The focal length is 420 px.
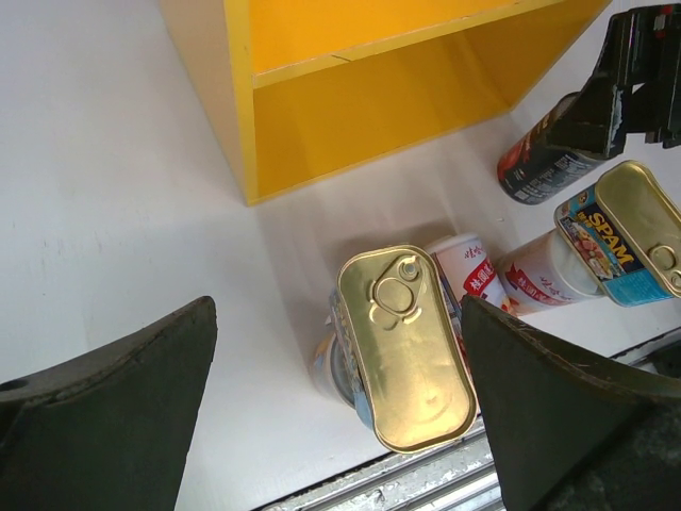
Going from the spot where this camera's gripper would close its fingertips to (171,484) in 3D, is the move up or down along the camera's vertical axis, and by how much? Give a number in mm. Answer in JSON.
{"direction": "down", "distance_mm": 43}

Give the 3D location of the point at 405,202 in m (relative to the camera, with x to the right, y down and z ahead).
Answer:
(0.068, -0.058, 0.451)

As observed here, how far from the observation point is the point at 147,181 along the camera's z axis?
0.409 metres

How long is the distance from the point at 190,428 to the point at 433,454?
12.53 inches

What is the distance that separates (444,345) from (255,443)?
229mm

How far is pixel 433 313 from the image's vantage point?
217mm

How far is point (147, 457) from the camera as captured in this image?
3.85 inches

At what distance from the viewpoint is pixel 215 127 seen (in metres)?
0.401

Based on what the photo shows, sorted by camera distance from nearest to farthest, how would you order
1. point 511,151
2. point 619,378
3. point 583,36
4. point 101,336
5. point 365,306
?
point 619,378, point 365,306, point 101,336, point 511,151, point 583,36

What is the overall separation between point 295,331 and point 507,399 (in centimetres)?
30.1

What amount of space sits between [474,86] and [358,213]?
0.221 meters

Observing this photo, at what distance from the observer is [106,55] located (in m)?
0.439

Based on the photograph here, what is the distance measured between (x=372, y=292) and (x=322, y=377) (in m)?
0.114

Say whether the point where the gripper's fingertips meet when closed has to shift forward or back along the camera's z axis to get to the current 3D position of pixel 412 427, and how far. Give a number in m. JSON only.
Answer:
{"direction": "forward", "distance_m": 0.050}

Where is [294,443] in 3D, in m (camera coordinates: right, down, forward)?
(-0.044, 0.166, 0.367)

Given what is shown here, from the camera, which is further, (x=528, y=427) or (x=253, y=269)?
(x=253, y=269)

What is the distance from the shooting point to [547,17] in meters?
0.401

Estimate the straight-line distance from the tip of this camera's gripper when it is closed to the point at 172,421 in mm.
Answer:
64

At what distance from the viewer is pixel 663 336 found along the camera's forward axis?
45.8 centimetres

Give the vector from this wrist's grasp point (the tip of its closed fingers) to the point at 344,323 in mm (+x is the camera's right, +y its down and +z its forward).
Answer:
(2, 17, 69)

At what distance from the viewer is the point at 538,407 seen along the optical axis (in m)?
0.090

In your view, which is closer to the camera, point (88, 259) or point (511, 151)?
point (88, 259)

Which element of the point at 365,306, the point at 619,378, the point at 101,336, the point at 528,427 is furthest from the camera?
the point at 101,336

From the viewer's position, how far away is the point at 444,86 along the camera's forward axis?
48.9cm

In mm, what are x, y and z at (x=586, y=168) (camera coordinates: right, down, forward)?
(231, -83, 390)

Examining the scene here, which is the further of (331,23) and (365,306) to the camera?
(331,23)

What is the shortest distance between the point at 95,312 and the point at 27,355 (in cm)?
6.2
